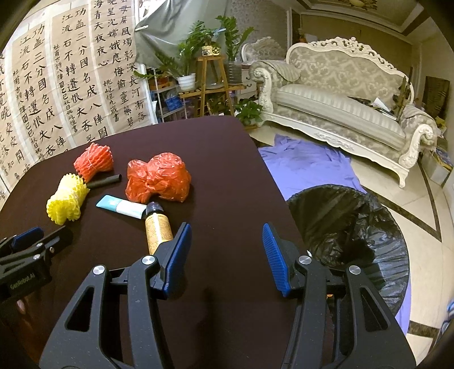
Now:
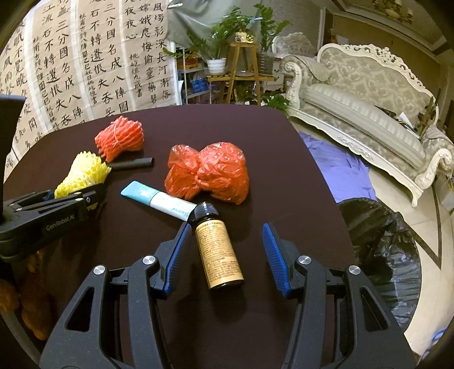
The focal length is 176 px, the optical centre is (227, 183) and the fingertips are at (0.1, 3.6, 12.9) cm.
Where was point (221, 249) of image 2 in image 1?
[161, 234]
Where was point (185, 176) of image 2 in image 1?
[140, 184]
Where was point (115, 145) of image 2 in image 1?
[90, 168]
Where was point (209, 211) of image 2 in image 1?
[155, 208]
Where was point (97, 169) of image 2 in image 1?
[80, 188]
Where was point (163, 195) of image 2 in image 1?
[126, 202]
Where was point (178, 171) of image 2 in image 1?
[134, 181]
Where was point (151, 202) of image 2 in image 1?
[116, 209]
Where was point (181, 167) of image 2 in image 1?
[136, 177]
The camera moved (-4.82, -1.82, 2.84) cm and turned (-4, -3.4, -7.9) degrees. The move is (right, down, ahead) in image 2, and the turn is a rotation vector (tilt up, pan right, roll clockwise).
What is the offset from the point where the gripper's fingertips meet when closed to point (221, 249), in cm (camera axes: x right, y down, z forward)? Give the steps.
Same point in image 1: (161, 234)
Lens distortion: too large to triangulate
Depth by eye ≈ 11.0 cm
Right of the camera ≈ -0.5 cm
Down from the camera ≈ 4.3 cm
Offset = (right, down, depth) − fingertips = (-0.5, 4.3, 11.0) − (0.1, 3.6, 12.9) = (-0.6, 0.7, -1.9) cm
Between the fingers? yes
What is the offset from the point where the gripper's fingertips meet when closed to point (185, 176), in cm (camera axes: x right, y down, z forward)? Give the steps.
Same point in image 1: (140, 184)
Lens distortion: too large to triangulate
Depth by eye ≈ 15.4 cm
Right of the camera = (x − centre x) × depth ÷ focal length = (185 − 227) × 15.4 ÷ 176 = -3.7 cm
Down from the camera = (y − centre y) × depth ÷ focal length = (176 − 183) × 15.4 ÷ 176 = -0.6 cm
Offset = (right, down, depth) − fingertips = (-3.7, -0.6, 15.4) − (0.1, 3.6, 12.9) = (-3.8, -4.2, 2.5) cm
Between the fingers? no
